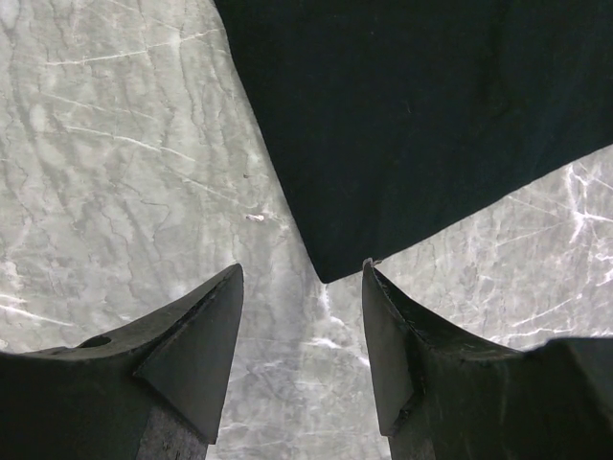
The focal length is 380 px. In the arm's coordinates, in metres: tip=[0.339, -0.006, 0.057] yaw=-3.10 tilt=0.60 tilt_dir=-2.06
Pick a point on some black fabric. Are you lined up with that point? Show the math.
Black fabric: at (405, 112)
Spot straight below the gripper: (273, 232)
Gap right in the image: about 0.066 m
Gap up in the image: about 0.057 m
Image right, in the arm's axes = (cos(yaw), sin(yaw)) = (cos(-3.10), sin(-3.10)) = (-0.999, -0.042)
Image up, in the arm's axes = (-sin(yaw), cos(yaw)) = (0.042, -0.999)
Move = gap right * image right + gap up * image up = 0.066 * (-0.999, -0.042) + 0.057 * (0.042, -0.999) = (-0.064, -0.060) m
Target = tip + move = (0.339, -0.006) + (-0.064, -0.060) = (0.275, -0.066) m
Distance to move = sqrt((-0.064)^2 + (-0.060)^2) = 0.088 m
Lined up (within 0.02 m)? 0.088 >= 0.02, so no
